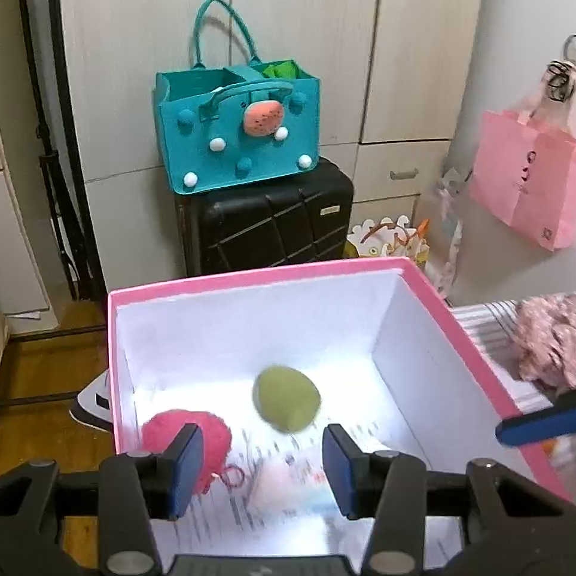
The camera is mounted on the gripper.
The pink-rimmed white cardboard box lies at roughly 0.332 m from the camera.
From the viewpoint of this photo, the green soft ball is 0.307 m away.
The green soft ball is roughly 0.050 m across.
